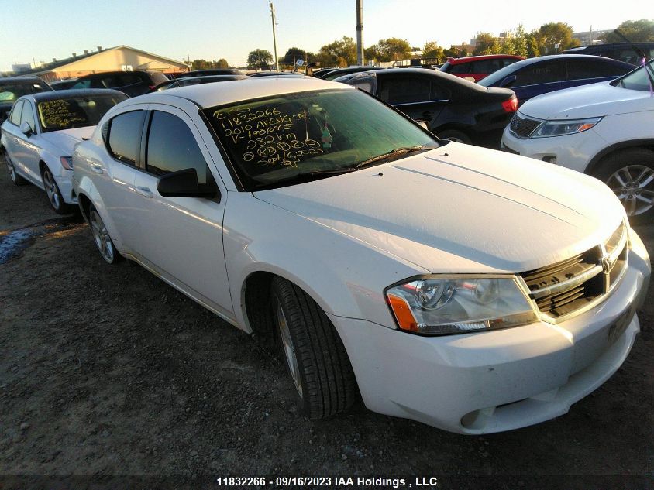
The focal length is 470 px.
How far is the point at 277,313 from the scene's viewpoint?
97.7 inches

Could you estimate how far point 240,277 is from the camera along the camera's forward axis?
95.4 inches

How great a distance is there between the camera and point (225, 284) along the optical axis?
2612 millimetres

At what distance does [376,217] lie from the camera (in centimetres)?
212

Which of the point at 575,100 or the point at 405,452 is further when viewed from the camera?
the point at 575,100

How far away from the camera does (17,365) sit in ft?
10.2

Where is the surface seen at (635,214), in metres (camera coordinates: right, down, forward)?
(2.78, -0.27, 4.27)

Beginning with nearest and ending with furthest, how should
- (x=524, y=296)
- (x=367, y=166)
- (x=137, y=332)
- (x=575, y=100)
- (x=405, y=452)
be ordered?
1. (x=524, y=296)
2. (x=405, y=452)
3. (x=367, y=166)
4. (x=137, y=332)
5. (x=575, y=100)

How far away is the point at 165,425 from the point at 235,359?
2.07 feet

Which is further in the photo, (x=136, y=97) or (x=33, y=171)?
(x=33, y=171)

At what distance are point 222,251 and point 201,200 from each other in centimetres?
35

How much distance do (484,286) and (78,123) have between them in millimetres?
6650

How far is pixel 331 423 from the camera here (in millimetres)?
2385

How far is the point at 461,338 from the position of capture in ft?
5.70

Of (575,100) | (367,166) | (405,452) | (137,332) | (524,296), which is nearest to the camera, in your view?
(524,296)

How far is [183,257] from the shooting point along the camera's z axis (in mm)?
2964

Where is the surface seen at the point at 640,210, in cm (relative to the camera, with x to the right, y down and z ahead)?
(281, -31, 425)

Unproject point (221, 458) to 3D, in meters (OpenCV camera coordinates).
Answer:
(-0.49, 1.00, 2.21)

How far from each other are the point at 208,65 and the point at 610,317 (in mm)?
85825

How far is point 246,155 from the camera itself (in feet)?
8.65

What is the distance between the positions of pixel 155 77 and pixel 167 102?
13.9 metres

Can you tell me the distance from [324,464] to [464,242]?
118 cm

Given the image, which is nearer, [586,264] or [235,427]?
[586,264]
